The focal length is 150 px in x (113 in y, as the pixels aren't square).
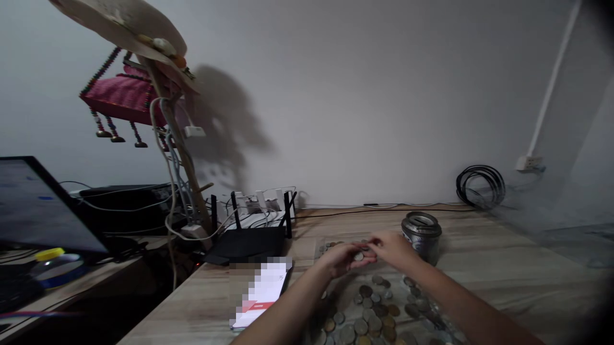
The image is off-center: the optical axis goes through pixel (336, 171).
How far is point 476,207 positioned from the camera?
0.72 metres

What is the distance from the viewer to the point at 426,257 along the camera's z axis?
1.250ft

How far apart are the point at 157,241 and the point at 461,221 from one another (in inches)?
47.64

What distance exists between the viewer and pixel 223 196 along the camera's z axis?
761mm

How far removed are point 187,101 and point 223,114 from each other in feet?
0.43

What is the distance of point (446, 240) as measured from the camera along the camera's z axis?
0.49 metres

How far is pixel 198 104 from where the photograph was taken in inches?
22.83

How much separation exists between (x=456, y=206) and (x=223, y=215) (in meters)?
1.04

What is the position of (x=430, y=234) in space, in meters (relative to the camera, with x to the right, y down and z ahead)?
(0.229, 0.205, 0.371)

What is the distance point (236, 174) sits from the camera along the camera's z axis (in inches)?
28.65

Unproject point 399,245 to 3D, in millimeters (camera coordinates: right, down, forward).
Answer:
(123, 192, 297)

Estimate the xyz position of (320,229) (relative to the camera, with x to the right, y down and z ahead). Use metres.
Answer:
(-0.063, 0.294, 0.584)

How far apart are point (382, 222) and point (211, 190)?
0.83 meters

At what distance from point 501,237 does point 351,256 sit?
533 mm

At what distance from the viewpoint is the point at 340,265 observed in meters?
0.33

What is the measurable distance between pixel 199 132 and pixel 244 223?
0.48 metres

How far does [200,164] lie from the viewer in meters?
0.70

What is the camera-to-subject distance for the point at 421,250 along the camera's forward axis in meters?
0.38
